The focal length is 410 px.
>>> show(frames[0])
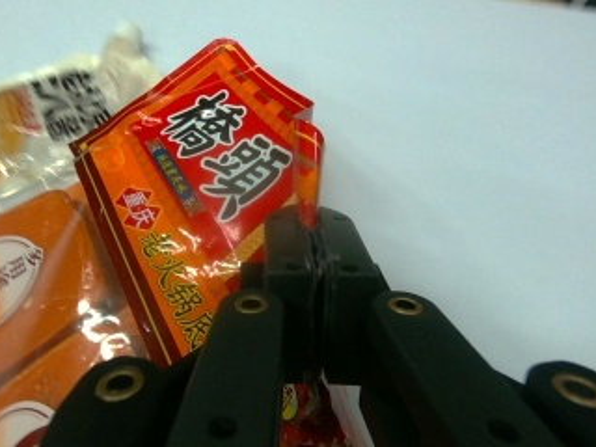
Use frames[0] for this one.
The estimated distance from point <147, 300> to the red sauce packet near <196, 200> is 3.8cm.
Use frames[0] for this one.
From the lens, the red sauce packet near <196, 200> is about 13.7cm away.
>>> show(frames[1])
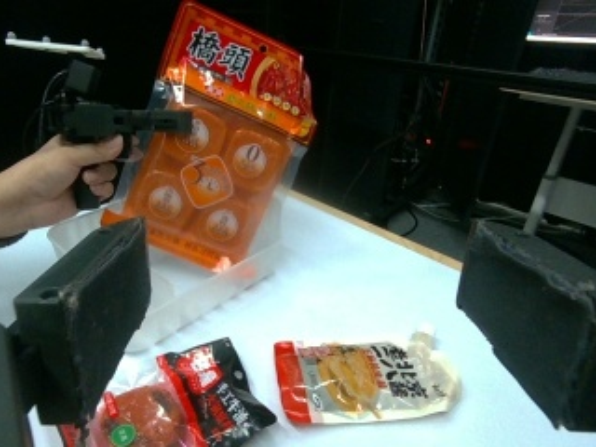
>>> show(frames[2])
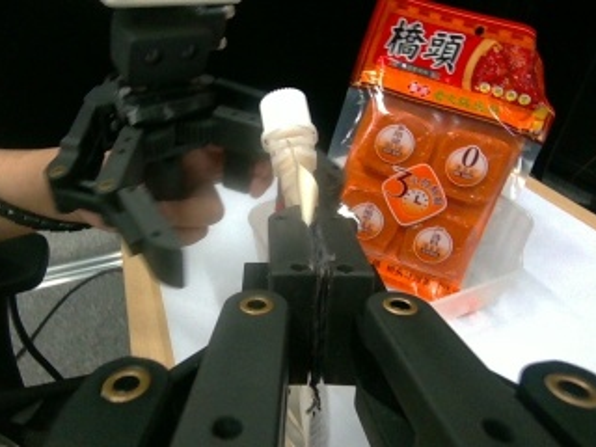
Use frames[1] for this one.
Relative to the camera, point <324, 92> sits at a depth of 158.9cm.
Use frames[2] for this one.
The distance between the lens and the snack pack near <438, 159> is 38.9cm.
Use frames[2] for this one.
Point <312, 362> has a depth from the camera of 8.5cm.
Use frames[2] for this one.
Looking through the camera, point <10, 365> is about 46.9cm away.
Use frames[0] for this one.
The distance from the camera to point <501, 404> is 5.2cm.
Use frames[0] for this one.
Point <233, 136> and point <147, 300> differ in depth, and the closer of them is point <147, 300>.
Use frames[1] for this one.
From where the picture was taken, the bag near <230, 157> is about 45.0cm away.
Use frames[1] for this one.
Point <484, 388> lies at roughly 38.2cm from the camera.
